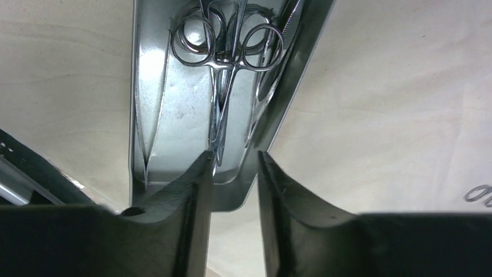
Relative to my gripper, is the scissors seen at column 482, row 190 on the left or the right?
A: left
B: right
B
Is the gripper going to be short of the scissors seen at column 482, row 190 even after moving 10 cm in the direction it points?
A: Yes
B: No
B
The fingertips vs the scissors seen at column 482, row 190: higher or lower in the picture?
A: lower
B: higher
B
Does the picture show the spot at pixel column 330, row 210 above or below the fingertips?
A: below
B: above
A
